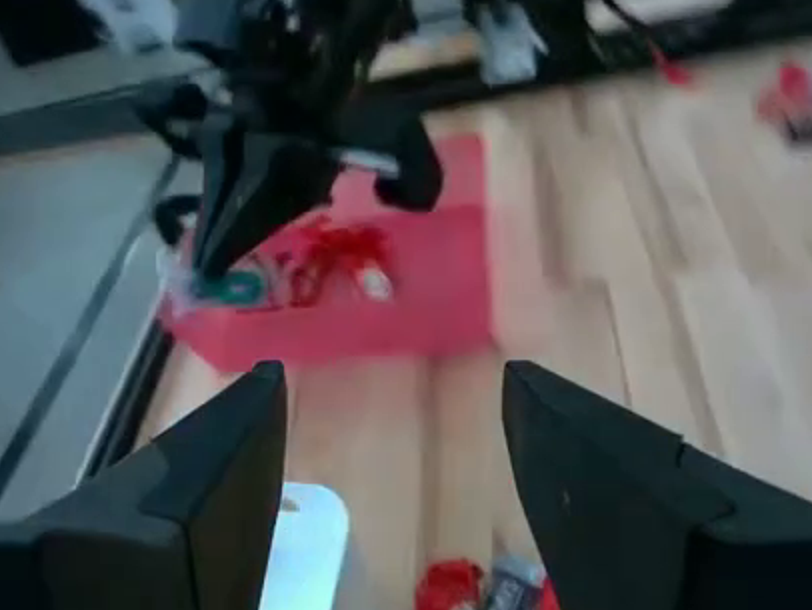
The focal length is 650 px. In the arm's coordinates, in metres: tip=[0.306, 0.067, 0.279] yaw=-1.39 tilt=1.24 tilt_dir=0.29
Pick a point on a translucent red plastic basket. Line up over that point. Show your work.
Translucent red plastic basket: pixel (433, 321)
Going straight down, the gripper lands: below the image
Error right in the image ≈ -0.016 m
Error up in the image ≈ 0.252 m
Image right, in the arm's axes = (cos(yaw), sin(yaw)) = (cos(-1.39), sin(-1.39)) = (0.180, -0.984)
Image up, in the arm's axes = (-sin(yaw), cos(yaw)) = (0.984, 0.180)
Move = error right × image right + error up × image up = -0.016 × (0.180, -0.984) + 0.252 × (0.984, 0.180) = (0.245, 0.061) m
New position = tip + move = (0.306, 0.067) + (0.245, 0.061) = (0.551, 0.128) m
Length of the move = √(0.245² + 0.061²) = 0.252 m
Lined up before the move (within 0.02 m)? 0.252 ≥ 0.02, so no
